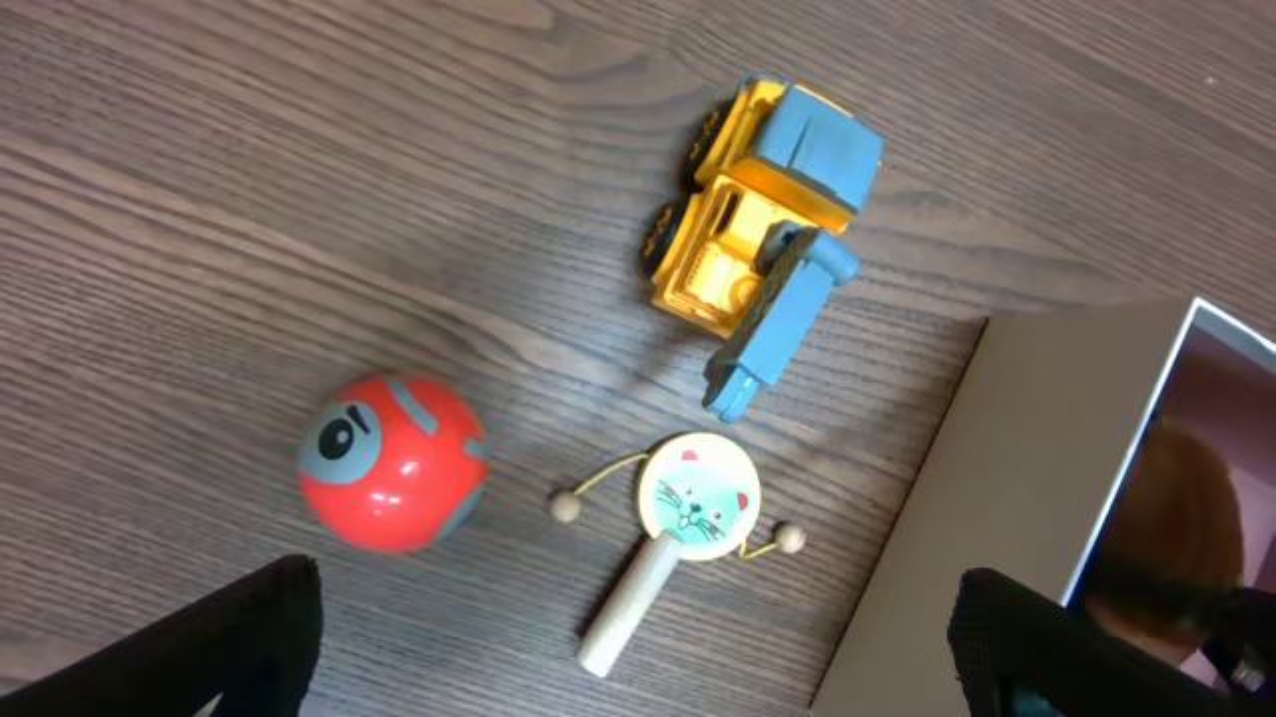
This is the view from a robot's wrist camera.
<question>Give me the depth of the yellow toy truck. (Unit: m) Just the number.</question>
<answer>0.217</answer>
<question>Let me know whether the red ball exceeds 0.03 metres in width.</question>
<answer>yes</answer>
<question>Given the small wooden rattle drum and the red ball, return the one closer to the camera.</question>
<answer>red ball</answer>
